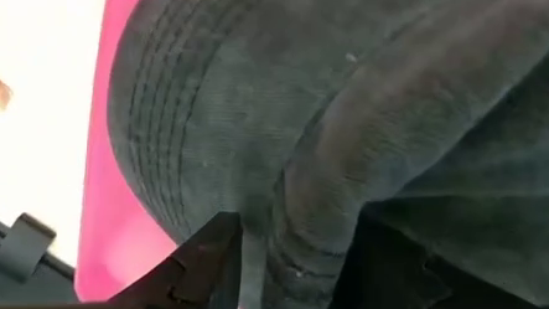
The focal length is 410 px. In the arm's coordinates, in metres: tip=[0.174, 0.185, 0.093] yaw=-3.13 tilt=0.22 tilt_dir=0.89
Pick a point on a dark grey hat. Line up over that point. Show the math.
Dark grey hat: pixel (389, 67)
Spot straight below the gripper: (288, 222)
Gap right in the picture ~ 0.019 m
Gap up in the picture ~ 0.043 m
Picture right, in the arm's axes = (cos(yaw), sin(yaw)) = (cos(-3.13), sin(-3.13)) = (-1.000, -0.012)
Picture up, in the arm's axes = (-sin(yaw), cos(yaw)) = (0.012, -1.000)
Move = gap right * picture right + gap up * picture up = 0.019 * (-1.000, -0.012) + 0.043 * (0.012, -1.000) = (-0.018, -0.043) m
New position = tip + move = (0.174, 0.185) + (-0.018, -0.043) = (0.156, 0.142) m
Length of the move = sqrt((-0.018)**2 + (-0.043)**2) = 0.047 m
Already lined up (within 0.02 m)? 0.047 >= 0.02, so no
